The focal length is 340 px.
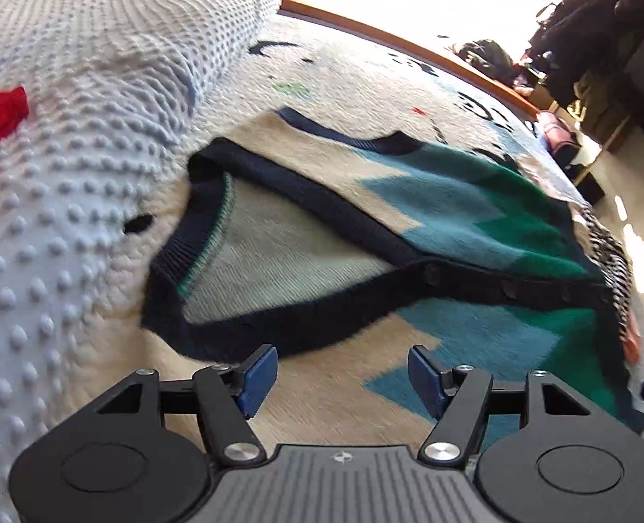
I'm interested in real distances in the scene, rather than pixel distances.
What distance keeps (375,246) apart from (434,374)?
19.8 cm

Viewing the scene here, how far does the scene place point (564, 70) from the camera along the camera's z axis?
101.6cm

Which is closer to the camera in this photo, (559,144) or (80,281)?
(80,281)

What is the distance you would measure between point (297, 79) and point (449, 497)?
1.890 feet

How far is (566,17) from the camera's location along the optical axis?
841mm

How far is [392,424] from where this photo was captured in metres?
0.181

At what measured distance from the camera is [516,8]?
1.693m

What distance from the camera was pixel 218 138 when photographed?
0.334 m

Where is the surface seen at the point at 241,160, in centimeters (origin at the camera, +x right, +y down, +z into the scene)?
(-8.0, -10.0, 32.3)

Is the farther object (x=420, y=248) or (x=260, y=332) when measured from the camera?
(x=420, y=248)

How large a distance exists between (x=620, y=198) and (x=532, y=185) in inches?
50.43

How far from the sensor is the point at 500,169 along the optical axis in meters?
0.416

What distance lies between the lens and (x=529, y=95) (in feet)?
5.083

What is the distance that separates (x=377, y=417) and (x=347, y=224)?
17.5 centimetres

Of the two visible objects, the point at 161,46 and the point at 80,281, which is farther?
the point at 161,46

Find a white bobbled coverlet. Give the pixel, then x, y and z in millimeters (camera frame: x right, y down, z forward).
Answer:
[65, 180], at (-158, -50, 163)

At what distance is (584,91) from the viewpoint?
3.178 ft

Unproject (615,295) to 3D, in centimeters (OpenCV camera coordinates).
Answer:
(38.8, 4.2, 33.0)
